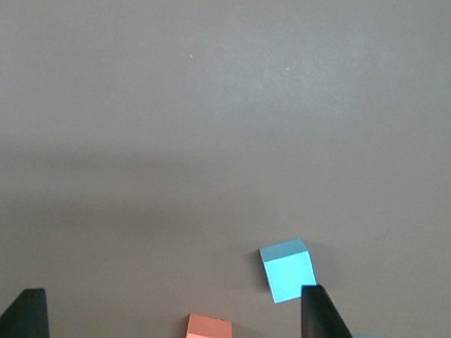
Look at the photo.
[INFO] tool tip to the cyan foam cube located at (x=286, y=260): 437 mm.
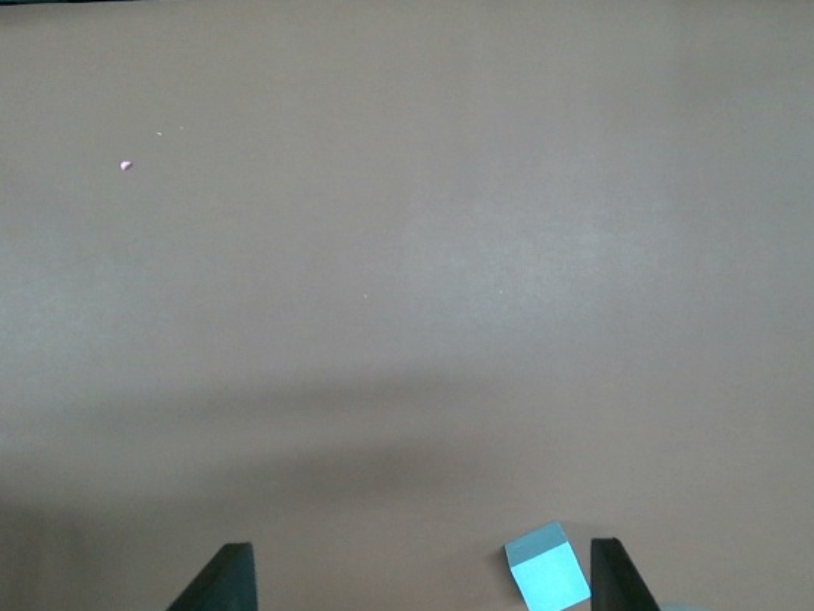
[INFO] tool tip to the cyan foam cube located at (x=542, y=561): 409 mm.
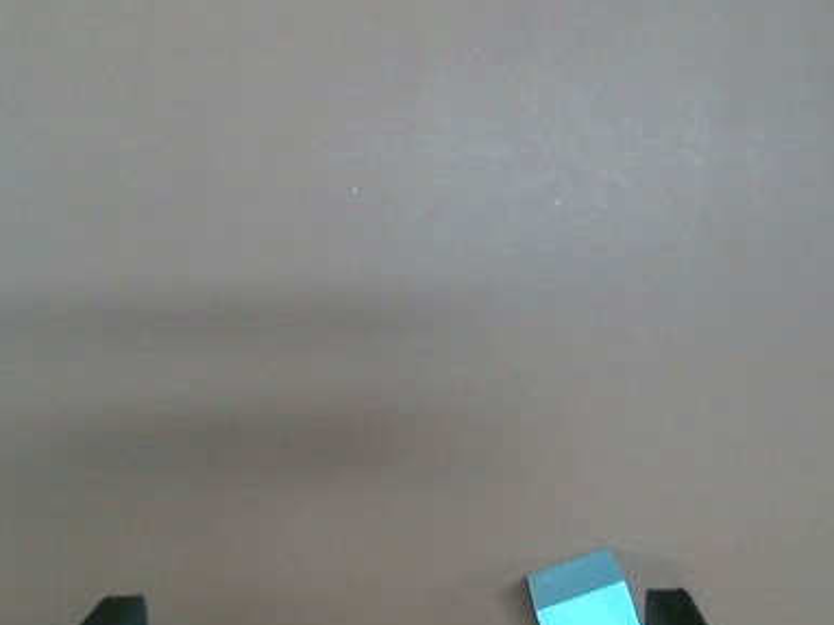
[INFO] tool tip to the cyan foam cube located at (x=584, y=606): 410 mm.
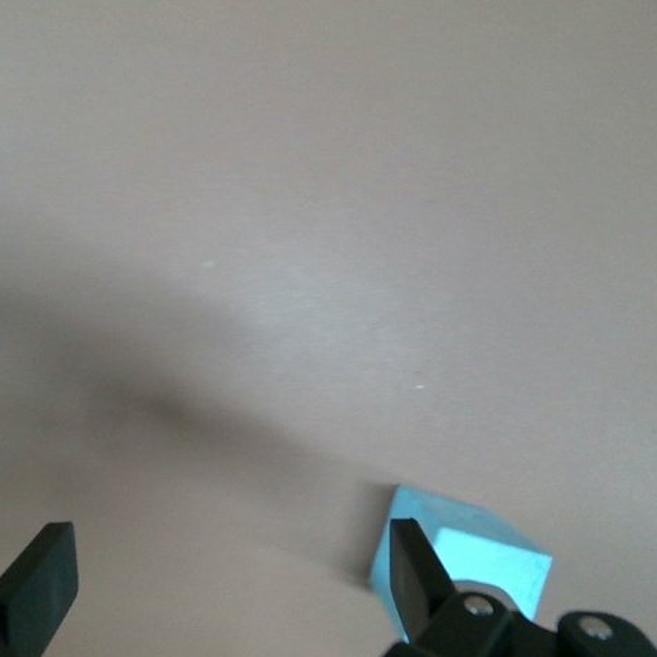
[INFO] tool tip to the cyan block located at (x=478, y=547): 139 mm.
